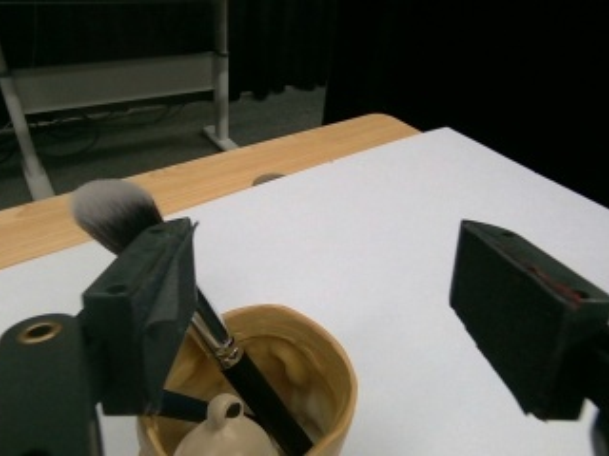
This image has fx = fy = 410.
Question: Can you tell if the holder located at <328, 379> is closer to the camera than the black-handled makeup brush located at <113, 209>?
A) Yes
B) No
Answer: B) No

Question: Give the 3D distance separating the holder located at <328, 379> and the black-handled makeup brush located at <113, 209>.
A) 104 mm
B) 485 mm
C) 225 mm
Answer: A) 104 mm

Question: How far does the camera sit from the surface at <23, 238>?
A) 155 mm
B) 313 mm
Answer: B) 313 mm

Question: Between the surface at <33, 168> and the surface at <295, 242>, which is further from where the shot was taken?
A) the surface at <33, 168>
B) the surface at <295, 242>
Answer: A) the surface at <33, 168>

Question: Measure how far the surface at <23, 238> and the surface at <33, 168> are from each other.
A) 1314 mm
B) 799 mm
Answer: A) 1314 mm

